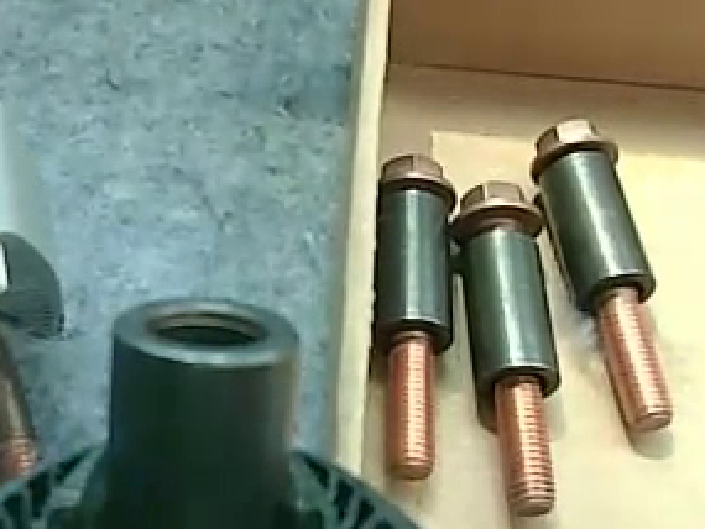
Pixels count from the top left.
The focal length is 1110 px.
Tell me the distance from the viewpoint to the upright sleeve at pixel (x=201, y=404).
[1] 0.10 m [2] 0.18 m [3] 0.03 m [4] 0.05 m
[1] 0.10 m
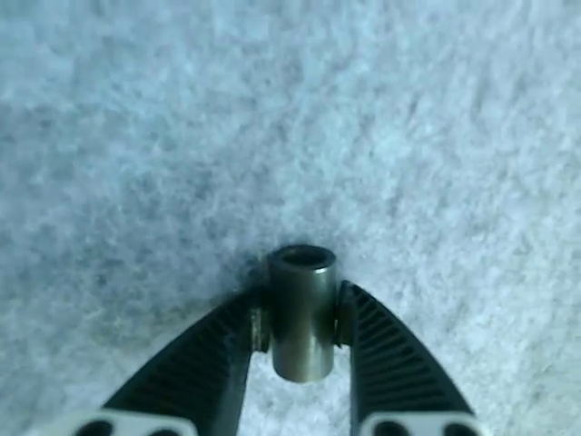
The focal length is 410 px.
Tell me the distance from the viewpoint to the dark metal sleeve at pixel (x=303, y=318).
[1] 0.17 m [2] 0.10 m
[2] 0.10 m
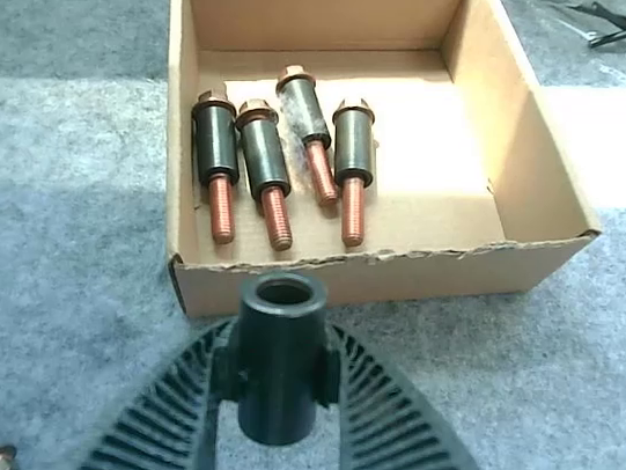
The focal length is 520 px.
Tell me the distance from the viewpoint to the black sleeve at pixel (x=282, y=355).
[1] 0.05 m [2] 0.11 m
[2] 0.11 m
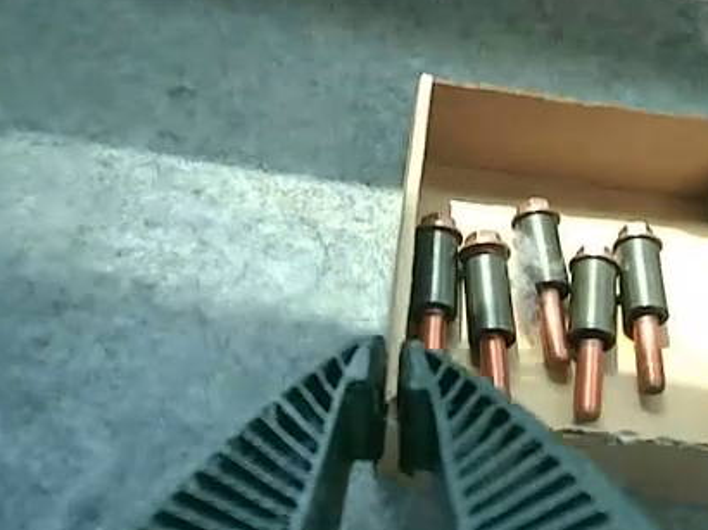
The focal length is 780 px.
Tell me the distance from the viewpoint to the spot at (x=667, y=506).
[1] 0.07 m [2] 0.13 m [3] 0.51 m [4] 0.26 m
[4] 0.26 m
